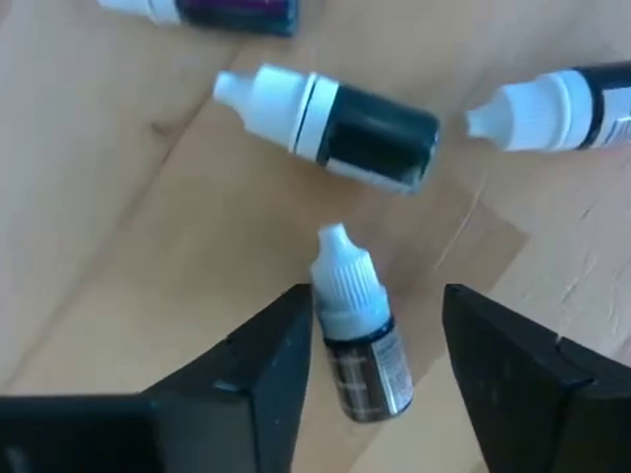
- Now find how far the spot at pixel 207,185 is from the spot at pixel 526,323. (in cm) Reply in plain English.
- Looks like 7.8 cm.
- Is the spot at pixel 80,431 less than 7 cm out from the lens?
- yes
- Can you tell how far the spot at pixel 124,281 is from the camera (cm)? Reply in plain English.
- Somewhere near 11.3 cm.
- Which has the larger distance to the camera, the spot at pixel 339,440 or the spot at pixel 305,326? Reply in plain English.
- The spot at pixel 339,440 is deeper.
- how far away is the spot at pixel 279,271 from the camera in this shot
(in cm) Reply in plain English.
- That's 11.2 cm.
